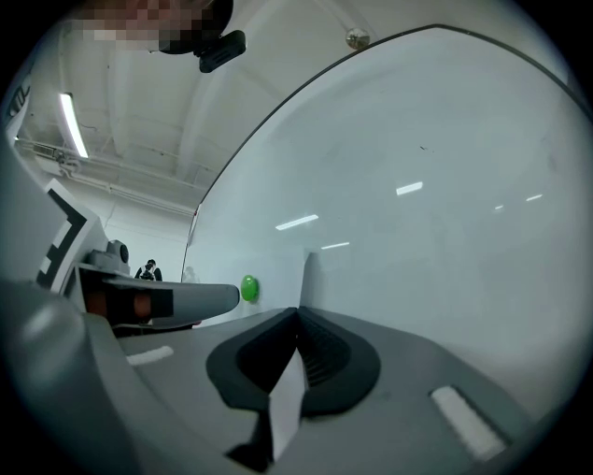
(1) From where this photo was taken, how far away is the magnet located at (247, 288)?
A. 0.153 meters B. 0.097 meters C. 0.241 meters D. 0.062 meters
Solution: A
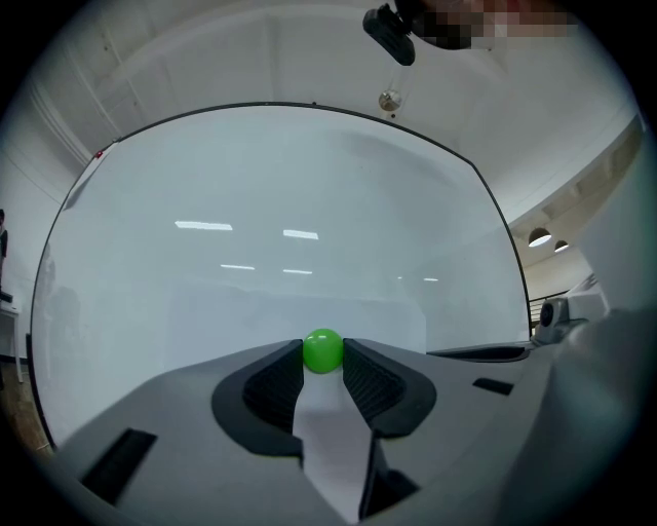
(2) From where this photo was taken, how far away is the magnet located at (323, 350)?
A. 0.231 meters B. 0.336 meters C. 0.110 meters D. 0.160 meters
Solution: C
